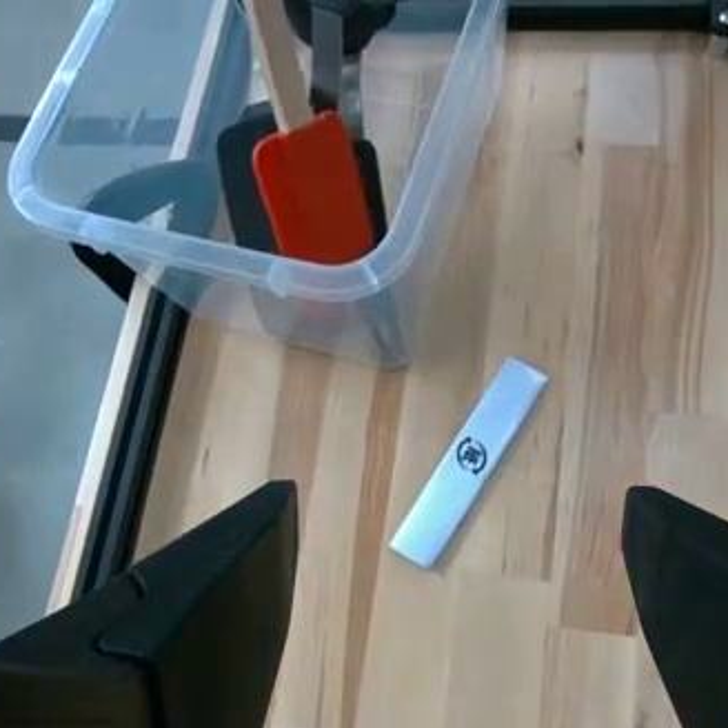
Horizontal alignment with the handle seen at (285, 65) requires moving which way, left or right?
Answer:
Confirmed: left.
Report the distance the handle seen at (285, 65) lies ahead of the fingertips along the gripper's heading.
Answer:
Roughly 9.8 inches ahead of the tips.
